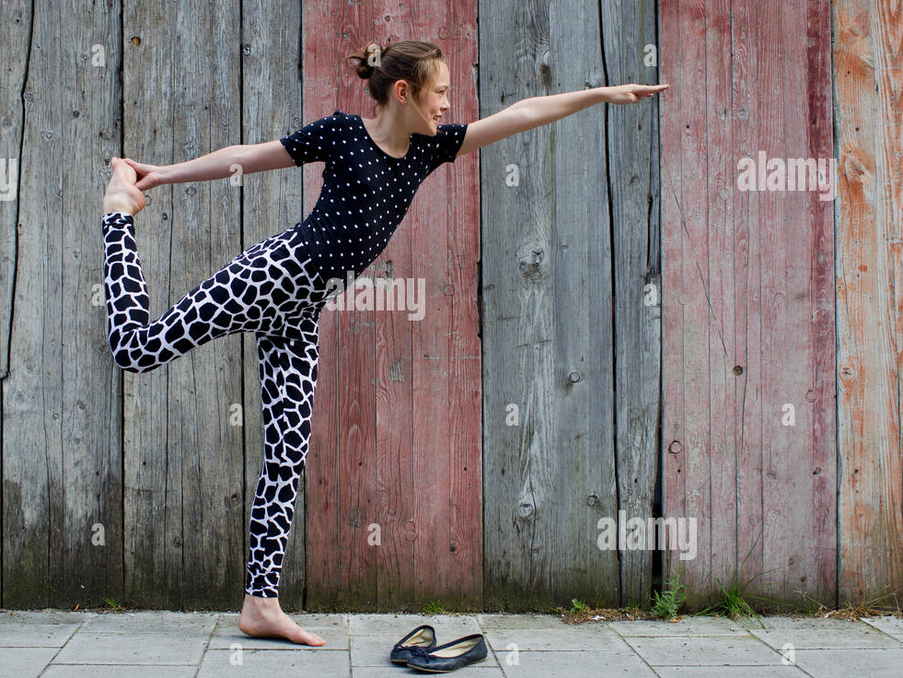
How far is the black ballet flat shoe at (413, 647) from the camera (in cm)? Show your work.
Edges: (390, 661), (435, 631)
True size across the line of sight ≈ 18.8 cm
Apparent size = sqrt((435 - 390)^2 + (661 - 631)^2) = 54 px
Focal length ≈ 870 px
Depth = focal length * true size / apparent size = 870 * 18.8 / 54 = 302.9 cm
